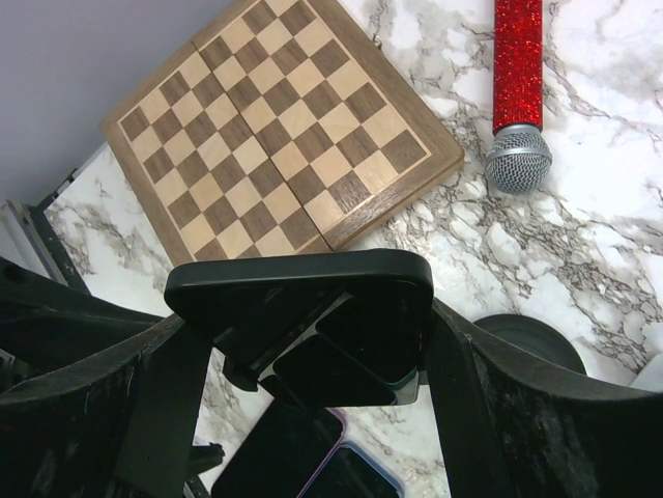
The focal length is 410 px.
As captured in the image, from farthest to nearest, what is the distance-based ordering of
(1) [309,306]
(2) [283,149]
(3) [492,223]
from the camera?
(2) [283,149]
(3) [492,223]
(1) [309,306]

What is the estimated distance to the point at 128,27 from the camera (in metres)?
0.433

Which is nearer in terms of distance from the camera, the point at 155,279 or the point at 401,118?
the point at 401,118

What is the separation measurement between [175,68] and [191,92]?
0.038 meters

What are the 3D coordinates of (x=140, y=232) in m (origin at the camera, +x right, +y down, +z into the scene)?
(-0.219, -0.021, 0.457)

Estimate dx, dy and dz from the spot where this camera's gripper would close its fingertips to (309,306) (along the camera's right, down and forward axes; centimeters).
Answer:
(-0.1, -0.5, -3.8)

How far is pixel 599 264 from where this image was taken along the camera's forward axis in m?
0.333

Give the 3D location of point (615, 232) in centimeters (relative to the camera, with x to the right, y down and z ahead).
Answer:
(23.3, -1.5, 33.3)

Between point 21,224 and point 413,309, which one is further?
point 21,224

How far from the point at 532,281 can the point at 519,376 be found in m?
0.301

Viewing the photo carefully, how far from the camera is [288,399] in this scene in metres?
0.183

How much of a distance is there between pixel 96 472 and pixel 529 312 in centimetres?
34.0

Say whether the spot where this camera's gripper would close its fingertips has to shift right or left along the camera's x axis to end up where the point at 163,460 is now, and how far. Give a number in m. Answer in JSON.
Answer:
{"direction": "left", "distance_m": 0.037}

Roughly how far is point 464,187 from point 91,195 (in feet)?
1.392

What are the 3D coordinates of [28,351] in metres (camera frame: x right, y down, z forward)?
(-0.116, 0.038, 0.152)

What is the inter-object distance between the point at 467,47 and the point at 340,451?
1.290 feet

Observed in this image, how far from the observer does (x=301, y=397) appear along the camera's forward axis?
17.9 centimetres

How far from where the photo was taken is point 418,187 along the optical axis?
35.7 centimetres

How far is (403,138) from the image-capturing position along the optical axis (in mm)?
365

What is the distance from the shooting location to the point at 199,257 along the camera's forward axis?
0.404 meters

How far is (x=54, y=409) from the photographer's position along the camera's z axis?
0.064 metres

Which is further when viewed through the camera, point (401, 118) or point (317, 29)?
point (317, 29)

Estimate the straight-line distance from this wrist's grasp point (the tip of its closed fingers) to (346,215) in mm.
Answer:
227

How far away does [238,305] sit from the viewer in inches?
4.31

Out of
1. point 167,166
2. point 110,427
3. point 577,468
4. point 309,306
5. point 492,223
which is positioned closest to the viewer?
point 577,468

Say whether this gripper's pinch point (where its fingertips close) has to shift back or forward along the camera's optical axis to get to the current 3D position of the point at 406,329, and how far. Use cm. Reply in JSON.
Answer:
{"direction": "back", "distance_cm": 2.5}

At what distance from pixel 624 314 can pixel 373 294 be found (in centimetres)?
31.6
